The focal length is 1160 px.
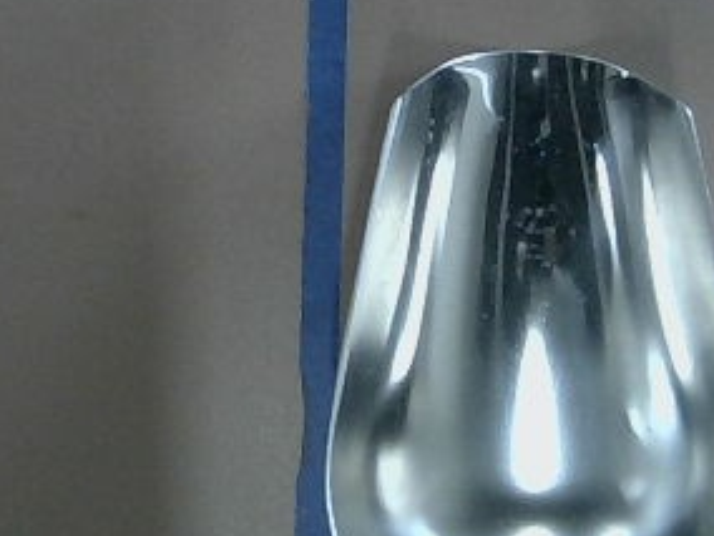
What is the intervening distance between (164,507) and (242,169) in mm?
91

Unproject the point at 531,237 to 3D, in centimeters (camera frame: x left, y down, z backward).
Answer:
(-4.1, -0.7, -27.6)

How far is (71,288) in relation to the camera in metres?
0.299

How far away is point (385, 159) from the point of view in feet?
0.922

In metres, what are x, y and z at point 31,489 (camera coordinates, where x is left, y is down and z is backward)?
(0.085, 0.058, -0.309)

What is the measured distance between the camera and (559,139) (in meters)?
0.278

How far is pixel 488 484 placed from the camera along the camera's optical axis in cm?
27.9

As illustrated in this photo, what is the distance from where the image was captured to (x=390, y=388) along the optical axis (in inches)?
10.97

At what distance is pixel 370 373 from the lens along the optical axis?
0.279m

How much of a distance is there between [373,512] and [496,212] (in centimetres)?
7.7

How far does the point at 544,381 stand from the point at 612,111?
0.218ft

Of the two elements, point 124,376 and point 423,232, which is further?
point 124,376

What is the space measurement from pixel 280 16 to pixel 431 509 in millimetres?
125

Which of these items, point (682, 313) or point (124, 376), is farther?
point (124, 376)

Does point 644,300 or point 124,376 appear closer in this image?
point 644,300

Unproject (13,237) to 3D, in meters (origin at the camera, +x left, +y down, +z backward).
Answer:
(0.088, -0.008, -0.296)

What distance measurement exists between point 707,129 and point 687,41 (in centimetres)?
2.3

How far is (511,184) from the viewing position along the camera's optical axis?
277 millimetres

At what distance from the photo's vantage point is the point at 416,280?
27.9cm

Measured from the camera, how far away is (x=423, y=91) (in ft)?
0.922

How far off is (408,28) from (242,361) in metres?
0.095
